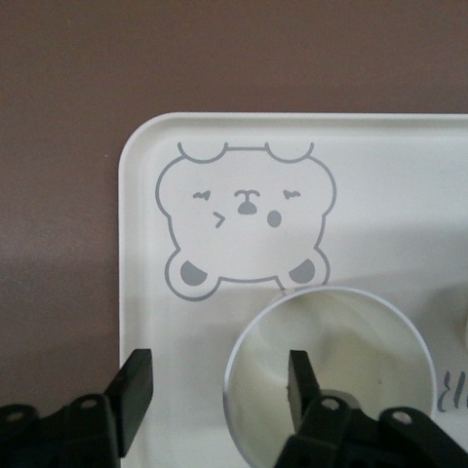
### Left or right of the gripper: the tray at <127, 253>?
left

### How much does the wrist need to advance for the fingertips to be even with the tray at <127, 253>, in cm? A rough figure will do.
about 5 cm

### In the tool frame, what's the up-or-down component of the offset to the tray at <127, 253> from the tool axis, in cm? A rough figure will do.
up 5 cm

